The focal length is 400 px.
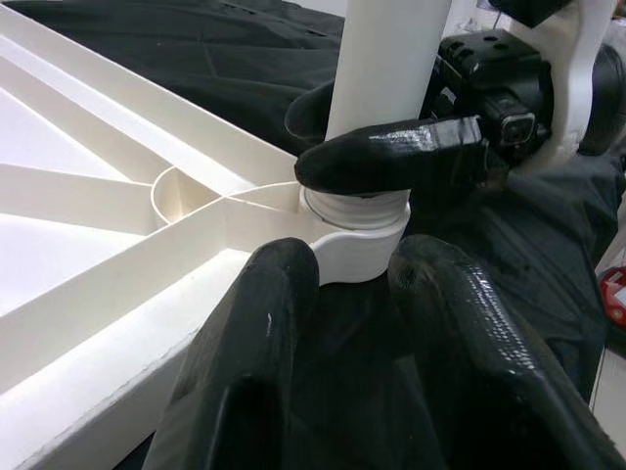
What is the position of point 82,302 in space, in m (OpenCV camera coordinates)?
(-0.079, 0.022, 0.132)

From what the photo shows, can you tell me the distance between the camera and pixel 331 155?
0.143m

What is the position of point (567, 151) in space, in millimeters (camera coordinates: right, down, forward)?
(95, -32, 148)

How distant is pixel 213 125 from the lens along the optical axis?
8.67 inches

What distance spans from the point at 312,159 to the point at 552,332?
0.450 ft

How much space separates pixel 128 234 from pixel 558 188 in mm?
271

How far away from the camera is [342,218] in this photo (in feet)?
0.538

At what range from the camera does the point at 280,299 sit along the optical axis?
6.7 centimetres

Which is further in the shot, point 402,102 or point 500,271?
point 500,271

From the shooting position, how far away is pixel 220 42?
407 millimetres

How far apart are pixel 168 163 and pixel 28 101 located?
141 mm

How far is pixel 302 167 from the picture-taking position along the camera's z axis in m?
0.150

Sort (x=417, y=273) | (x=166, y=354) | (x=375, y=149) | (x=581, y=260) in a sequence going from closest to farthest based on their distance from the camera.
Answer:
(x=417, y=273) < (x=166, y=354) < (x=375, y=149) < (x=581, y=260)

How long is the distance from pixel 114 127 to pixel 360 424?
0.191 m

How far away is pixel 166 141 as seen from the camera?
0.233m

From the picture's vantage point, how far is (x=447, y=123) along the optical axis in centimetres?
14.1

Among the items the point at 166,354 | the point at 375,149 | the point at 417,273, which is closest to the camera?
the point at 417,273

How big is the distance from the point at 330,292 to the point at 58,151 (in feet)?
0.574

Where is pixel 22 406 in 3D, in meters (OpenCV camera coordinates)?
(-0.089, 0.052, 0.118)

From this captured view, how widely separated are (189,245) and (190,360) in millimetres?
106

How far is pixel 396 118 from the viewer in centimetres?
14.2

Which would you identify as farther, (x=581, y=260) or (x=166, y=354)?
(x=581, y=260)

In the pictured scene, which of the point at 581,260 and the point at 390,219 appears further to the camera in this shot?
the point at 581,260
